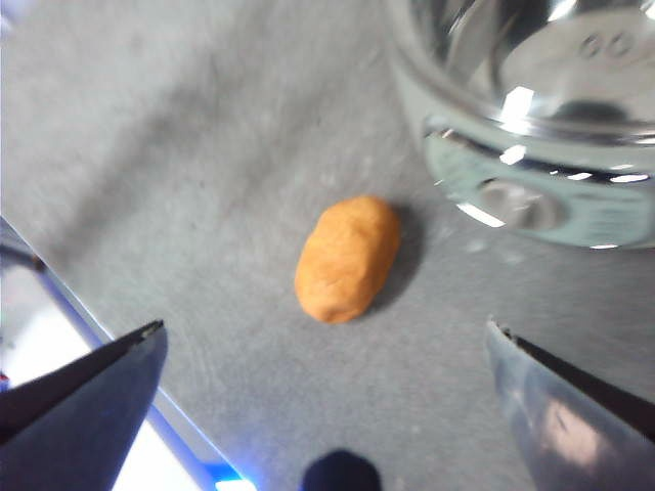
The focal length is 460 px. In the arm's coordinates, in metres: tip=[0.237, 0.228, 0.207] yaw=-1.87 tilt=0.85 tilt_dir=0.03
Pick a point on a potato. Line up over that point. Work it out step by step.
Potato: pixel (348, 257)
Where the gripper would land: (439, 412)
Offset right in the image ≈ -0.042 m
Offset up in the image ≈ 0.088 m
Image right, in the arm's axes = (cos(yaw), sin(yaw)) = (cos(-1.87), sin(-1.87)) = (-0.295, -0.956)
Image up, in the arm's axes = (-sin(yaw), cos(yaw)) = (0.956, -0.295)
Move = offset right × image right + offset up × image up = -0.042 × (-0.295, -0.956) + 0.088 × (0.956, -0.295) = (0.097, 0.014) m
New position = tip + move = (0.237, 0.228) + (0.097, 0.014) = (0.334, 0.242) m
Distance to move = √(0.097² + 0.014²) = 0.098 m
Lined up before the move (within 0.02 m)? 0.098 ≥ 0.02, so no
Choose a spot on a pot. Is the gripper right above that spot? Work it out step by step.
Pot: pixel (532, 206)
Where the gripper would land: (439, 412)
Offset right in the image ≈ 0.063 m
Offset up in the image ≈ 0.082 m
Image right, in the arm's axes = (cos(yaw), sin(yaw)) = (cos(-1.87), sin(-1.87)) = (-0.295, -0.956)
Image up, in the arm's axes = (-sin(yaw), cos(yaw)) = (0.956, -0.295)
Move = offset right × image right + offset up × image up = 0.063 × (-0.295, -0.956) + 0.082 × (0.956, -0.295) = (0.060, -0.084) m
New position = tip + move = (0.237, 0.228) + (0.060, -0.084) = (0.297, 0.144) m
Distance to move = √(0.060² + (-0.084)²) = 0.103 m
Lined up (within 0.02 m)? 0.103 ≥ 0.02, so no
